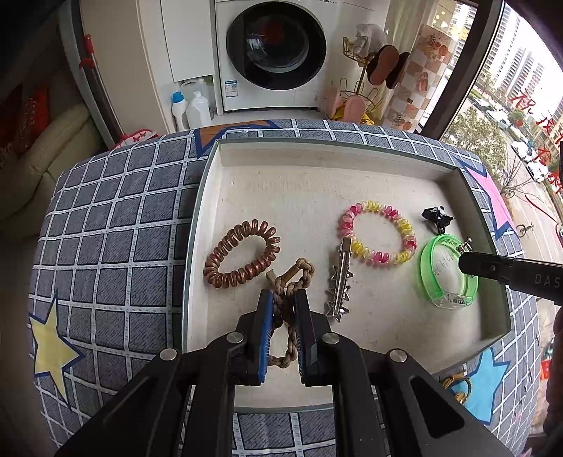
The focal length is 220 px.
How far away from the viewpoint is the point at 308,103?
44.90 inches

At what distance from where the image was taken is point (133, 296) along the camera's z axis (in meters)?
0.147

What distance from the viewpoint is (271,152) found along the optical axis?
0.197 metres

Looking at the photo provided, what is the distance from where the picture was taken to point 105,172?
0.664 ft

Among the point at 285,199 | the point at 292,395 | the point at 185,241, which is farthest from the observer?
the point at 285,199

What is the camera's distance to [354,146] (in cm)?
19.3

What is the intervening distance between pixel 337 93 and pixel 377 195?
3.433 feet

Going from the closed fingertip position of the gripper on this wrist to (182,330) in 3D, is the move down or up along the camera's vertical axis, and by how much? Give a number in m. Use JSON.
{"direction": "down", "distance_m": 0.018}

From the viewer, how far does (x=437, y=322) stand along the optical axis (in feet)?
0.488

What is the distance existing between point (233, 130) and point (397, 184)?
200 millimetres

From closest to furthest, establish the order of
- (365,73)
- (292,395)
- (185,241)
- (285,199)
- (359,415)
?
(359,415), (292,395), (185,241), (285,199), (365,73)

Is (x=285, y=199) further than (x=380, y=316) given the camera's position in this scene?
Yes

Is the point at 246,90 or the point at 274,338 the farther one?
the point at 246,90

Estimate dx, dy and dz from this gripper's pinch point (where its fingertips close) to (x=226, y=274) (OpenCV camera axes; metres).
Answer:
(-0.040, -0.011, 0.014)

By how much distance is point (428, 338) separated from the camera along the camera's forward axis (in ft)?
0.468

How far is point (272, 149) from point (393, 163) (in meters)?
0.133

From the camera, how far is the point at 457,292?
0.528ft

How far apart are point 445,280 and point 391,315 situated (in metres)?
0.076

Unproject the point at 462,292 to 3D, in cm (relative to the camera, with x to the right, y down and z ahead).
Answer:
(18.2, 5.3, 16.1)

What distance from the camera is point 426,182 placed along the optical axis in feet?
0.734

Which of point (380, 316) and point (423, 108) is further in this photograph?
point (423, 108)

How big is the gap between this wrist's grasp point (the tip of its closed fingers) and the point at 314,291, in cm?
3.5

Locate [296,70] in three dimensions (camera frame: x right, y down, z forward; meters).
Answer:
(0.058, -0.792, 0.786)

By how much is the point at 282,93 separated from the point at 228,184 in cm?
116.3

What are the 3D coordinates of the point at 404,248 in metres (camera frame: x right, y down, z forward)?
(0.107, 0.007, 0.172)

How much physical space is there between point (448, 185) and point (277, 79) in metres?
0.999

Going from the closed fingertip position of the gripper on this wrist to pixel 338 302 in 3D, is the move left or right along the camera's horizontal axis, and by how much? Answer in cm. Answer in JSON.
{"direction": "right", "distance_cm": 3.9}
